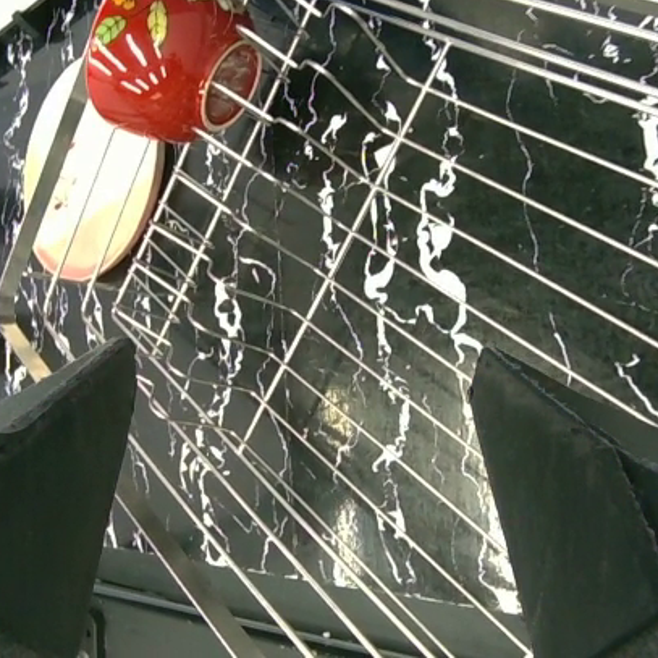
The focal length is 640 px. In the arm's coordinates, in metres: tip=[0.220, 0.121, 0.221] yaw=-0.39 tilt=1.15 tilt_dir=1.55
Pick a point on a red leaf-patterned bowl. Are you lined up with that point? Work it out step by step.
Red leaf-patterned bowl: at (167, 42)
Where the gripper would land, going straight down: (571, 363)
Gap right in the picture ≈ -0.162 m
Gap up in the picture ≈ 0.174 m
Picture right, in the arm's axes = (cos(yaw), sin(yaw)) = (cos(-0.39), sin(-0.39)) = (0.925, -0.380)
Picture up, in the arm's axes = (-sin(yaw), cos(yaw)) = (0.380, 0.925)
Move = gap right × picture right + gap up × picture up = -0.162 × (0.925, -0.380) + 0.174 × (0.380, 0.925) = (-0.084, 0.223) m
New position = tip + move = (0.220, 0.121) + (-0.084, 0.223) = (0.136, 0.344) m
Length of the move = √((-0.084)² + 0.223²) = 0.238 m
Lined up (within 0.02 m)? 0.238 ≥ 0.02, so no
